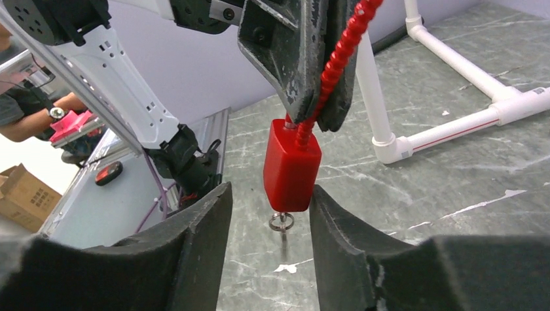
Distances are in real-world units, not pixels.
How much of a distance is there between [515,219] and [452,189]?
0.243 ft

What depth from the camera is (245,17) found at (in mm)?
139

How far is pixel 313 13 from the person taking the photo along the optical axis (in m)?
0.10

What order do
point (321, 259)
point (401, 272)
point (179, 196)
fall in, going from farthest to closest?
point (179, 196)
point (321, 259)
point (401, 272)

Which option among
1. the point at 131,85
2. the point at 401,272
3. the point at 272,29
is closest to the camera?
the point at 401,272

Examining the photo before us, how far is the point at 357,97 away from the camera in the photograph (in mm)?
604

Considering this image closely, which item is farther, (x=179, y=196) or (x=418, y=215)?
(x=179, y=196)

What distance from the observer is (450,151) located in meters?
0.41

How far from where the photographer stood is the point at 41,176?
8.765 feet

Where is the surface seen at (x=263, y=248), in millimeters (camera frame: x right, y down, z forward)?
(-17, 141, 432)

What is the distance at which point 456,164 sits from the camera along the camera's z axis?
392 mm

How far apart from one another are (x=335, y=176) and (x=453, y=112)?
0.22 metres

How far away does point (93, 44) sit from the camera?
0.39 meters

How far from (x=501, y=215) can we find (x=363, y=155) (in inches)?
8.11

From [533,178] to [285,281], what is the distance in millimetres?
334

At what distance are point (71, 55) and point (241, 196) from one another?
13.28 inches

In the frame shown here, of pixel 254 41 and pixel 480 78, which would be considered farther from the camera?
pixel 480 78

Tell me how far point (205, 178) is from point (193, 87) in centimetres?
32.1

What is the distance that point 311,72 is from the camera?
9.2 centimetres

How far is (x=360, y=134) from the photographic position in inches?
20.47

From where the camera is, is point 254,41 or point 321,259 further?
point 254,41

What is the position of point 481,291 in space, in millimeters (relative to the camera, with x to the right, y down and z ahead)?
(22, 14, 30)

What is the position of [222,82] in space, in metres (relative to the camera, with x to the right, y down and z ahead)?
(-0.145, -0.201, 0.783)
